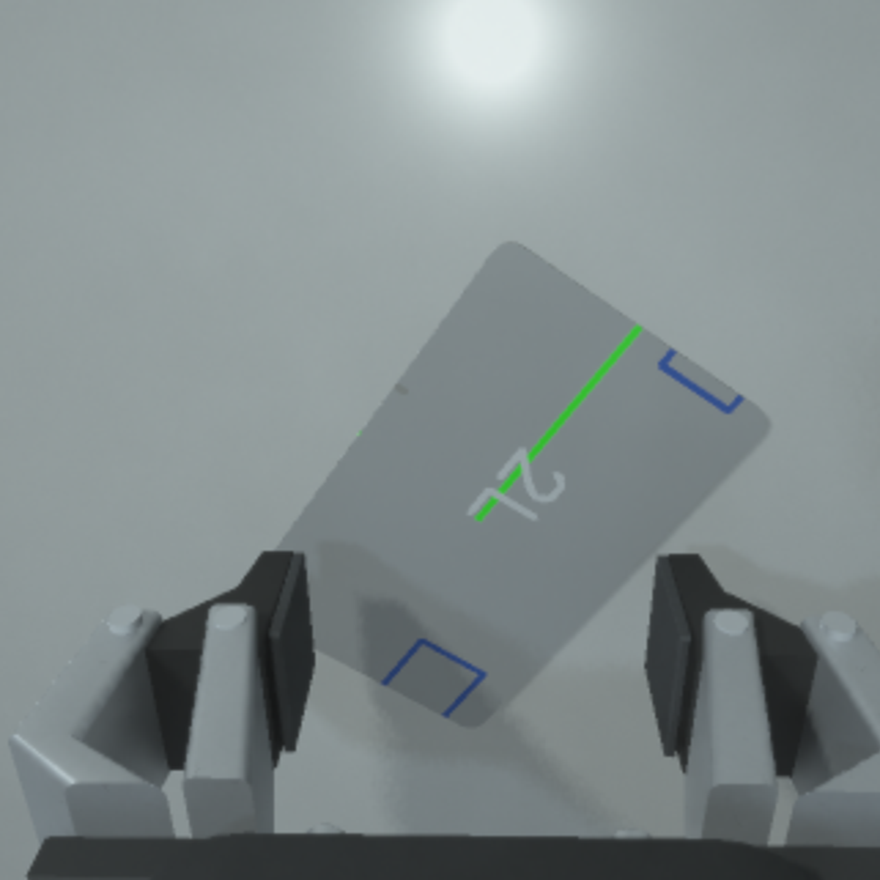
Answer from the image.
Input: What's the left-right, up-down, front-back correction to get the jaws on the card (cm)? Format: JSON Use signs: + is right and up and forward.
Output: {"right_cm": 0.5, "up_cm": 1.8, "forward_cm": 1.1}
Input: How far do you have to raise or lower the gripper, in its own frame, to point straight at the point at x=552, y=313 (cm)? Format: JSON Use signs: + is up.
Output: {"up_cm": 4.9}
Input: How far apart sideways are the gripper tips and the point at x=552, y=313, and in what direction (cm)? Format: JSON Positive means right.
Output: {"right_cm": 1.1}
